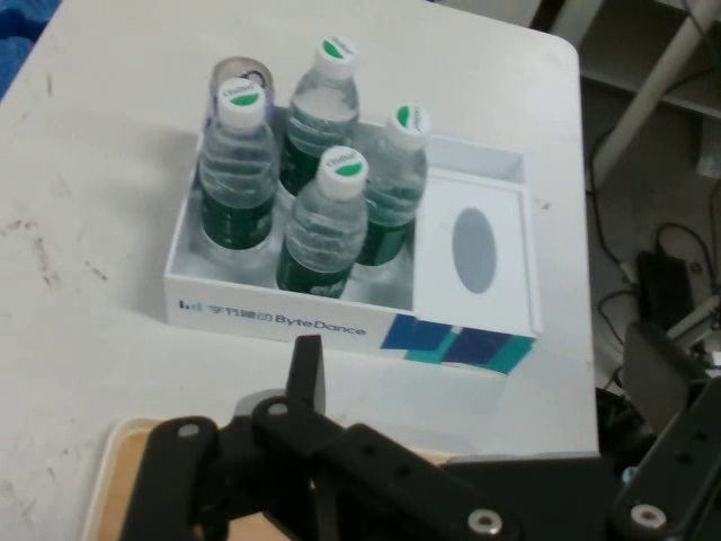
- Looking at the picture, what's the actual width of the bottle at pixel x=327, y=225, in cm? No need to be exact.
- about 5 centimeters
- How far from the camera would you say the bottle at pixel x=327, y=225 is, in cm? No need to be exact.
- about 48 centimeters
